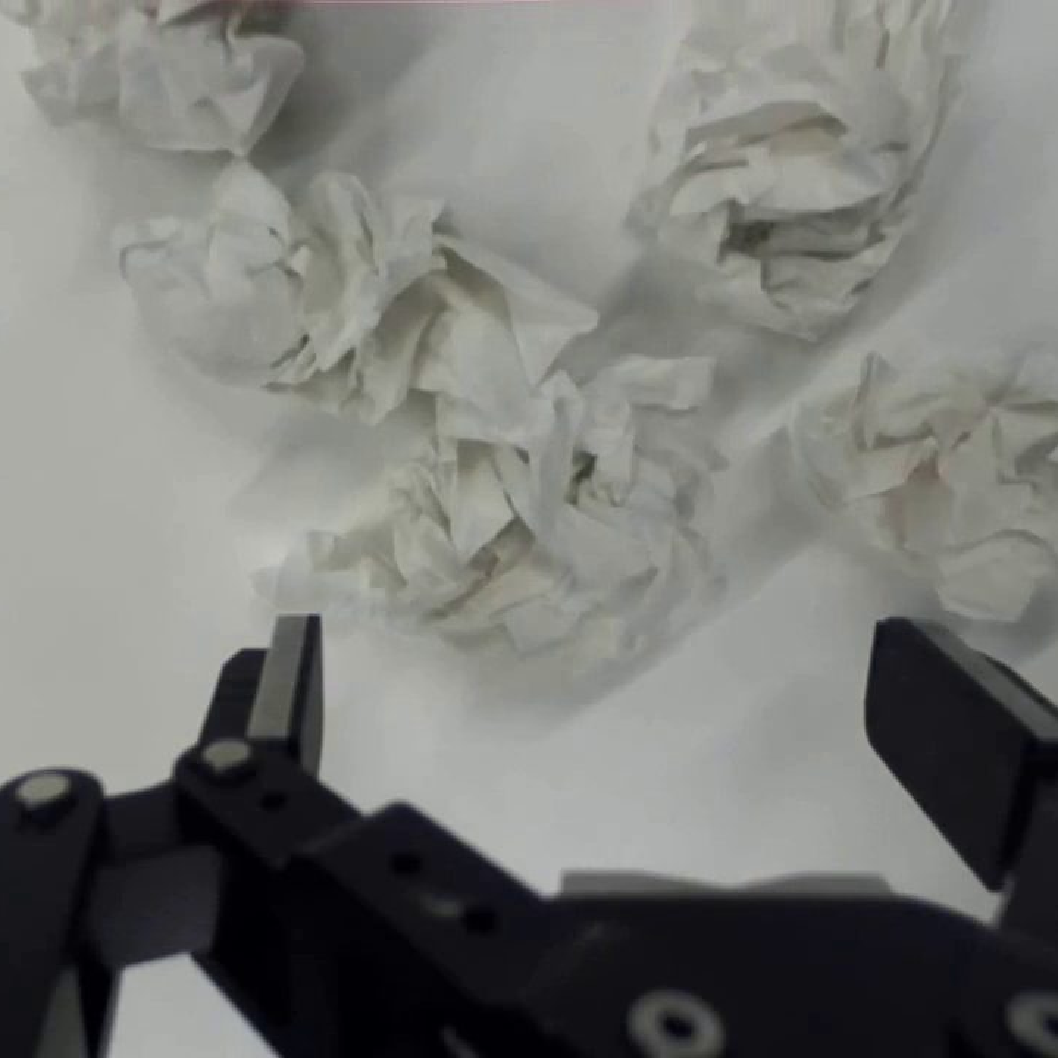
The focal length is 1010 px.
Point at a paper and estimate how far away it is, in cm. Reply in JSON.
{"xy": [810, 90], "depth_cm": 13.8}
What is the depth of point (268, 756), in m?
0.115
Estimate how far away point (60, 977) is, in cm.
8.3
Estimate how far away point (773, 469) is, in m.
0.199
